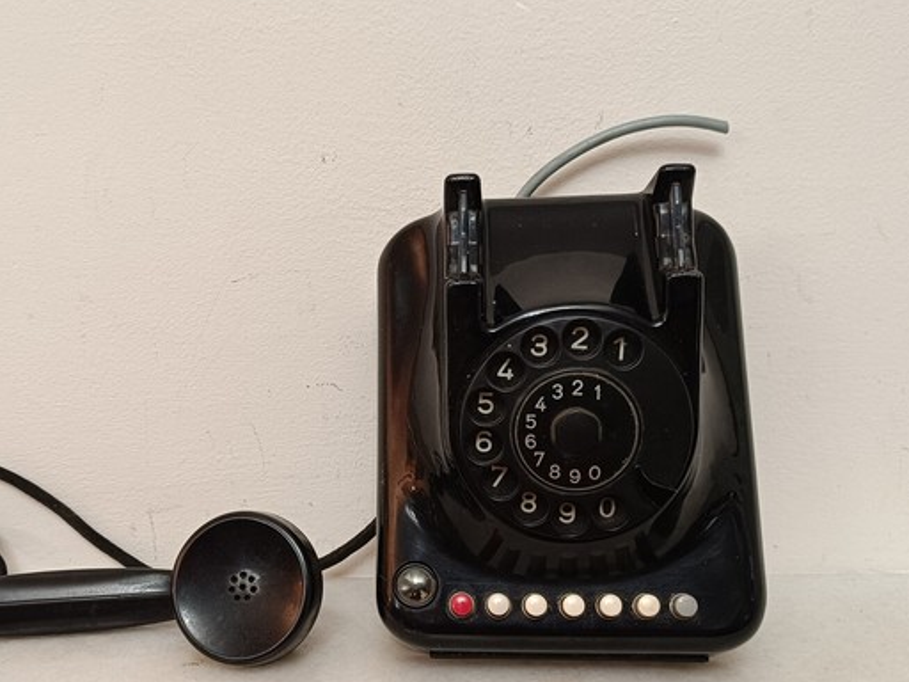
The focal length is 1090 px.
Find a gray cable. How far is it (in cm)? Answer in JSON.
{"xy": [618, 134], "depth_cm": 54.9}
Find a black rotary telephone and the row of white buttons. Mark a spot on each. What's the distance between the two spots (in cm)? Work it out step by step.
Black rotary telephone: pixel (565, 427), depth ≈ 45.3 cm
Row of white buttons: pixel (602, 606), depth ≈ 47.2 cm
Gap in the image plane ≈ 8.0 cm
Depth gap = 47.2 − 45.3 = 1.9 cm
Distance = √(gap in the image plane² + depth gap²) = √(8.0² + 1.9²) = 8.2 cm
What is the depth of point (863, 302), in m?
0.569
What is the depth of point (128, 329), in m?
0.597
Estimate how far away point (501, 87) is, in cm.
56.3
